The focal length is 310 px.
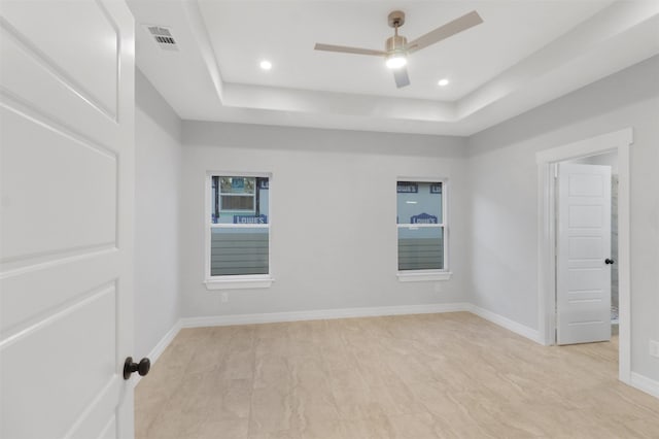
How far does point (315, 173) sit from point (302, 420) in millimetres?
3047

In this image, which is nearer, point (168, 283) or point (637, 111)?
point (637, 111)

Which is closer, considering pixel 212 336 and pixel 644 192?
pixel 644 192

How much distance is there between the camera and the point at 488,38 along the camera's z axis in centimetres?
277

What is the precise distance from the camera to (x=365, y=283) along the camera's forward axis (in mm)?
4555

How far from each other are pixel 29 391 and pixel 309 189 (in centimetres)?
392

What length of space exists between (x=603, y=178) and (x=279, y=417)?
4.30 metres

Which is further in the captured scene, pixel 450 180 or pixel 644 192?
pixel 450 180

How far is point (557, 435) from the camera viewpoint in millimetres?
2027

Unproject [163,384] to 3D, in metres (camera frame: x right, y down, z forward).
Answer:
(-1.41, 1.40, 2.65)

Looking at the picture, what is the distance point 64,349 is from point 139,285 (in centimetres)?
231

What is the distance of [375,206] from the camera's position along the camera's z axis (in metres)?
4.61

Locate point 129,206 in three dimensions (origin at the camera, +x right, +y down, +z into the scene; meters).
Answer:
(-0.69, -0.04, 1.08)

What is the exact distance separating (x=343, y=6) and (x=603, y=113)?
258 cm

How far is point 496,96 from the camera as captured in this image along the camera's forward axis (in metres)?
3.46

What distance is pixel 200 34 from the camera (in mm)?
2455

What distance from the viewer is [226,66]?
3.24m

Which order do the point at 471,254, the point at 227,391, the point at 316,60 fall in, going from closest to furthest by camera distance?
the point at 227,391 < the point at 316,60 < the point at 471,254

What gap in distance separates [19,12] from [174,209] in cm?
354

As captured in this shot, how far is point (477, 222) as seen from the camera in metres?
4.66

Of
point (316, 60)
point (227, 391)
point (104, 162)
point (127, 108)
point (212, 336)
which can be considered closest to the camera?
point (104, 162)

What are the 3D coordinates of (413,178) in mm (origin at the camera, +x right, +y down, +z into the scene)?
(1290, -625, 4820)

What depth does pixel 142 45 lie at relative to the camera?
238 cm
